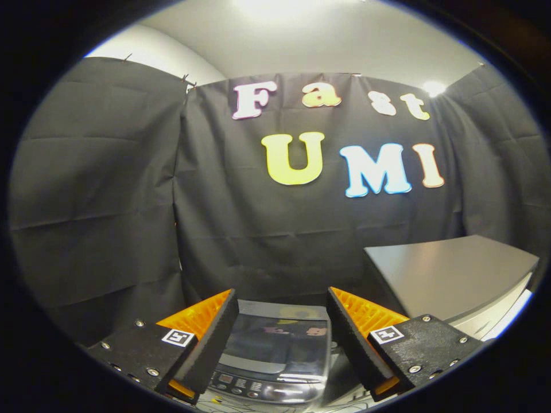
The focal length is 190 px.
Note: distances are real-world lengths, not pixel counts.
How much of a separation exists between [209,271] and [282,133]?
90.8 cm

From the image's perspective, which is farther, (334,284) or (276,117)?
(276,117)

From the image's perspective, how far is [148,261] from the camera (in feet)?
2.18

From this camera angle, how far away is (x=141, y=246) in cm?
65.1

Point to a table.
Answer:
(446, 275)

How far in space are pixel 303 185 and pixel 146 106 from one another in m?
1.00

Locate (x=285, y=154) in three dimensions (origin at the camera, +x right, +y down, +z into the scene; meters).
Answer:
(0.050, -0.312, 0.938)

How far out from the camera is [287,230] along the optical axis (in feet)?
2.99

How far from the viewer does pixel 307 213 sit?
0.91 metres

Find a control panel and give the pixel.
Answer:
(256, 386)

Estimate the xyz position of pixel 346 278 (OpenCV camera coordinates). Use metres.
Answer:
(0.365, 0.427, 0.858)

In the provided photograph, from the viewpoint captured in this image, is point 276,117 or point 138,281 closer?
point 138,281

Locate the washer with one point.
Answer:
(271, 355)

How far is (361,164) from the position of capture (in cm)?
86.7

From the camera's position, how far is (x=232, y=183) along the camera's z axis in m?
0.92

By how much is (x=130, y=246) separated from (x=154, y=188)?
32.9cm

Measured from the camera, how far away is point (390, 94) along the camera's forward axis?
0.84 m

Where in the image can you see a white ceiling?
[314,40]

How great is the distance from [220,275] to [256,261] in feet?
0.68

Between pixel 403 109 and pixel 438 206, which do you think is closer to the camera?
pixel 438 206

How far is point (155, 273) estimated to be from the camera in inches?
26.66
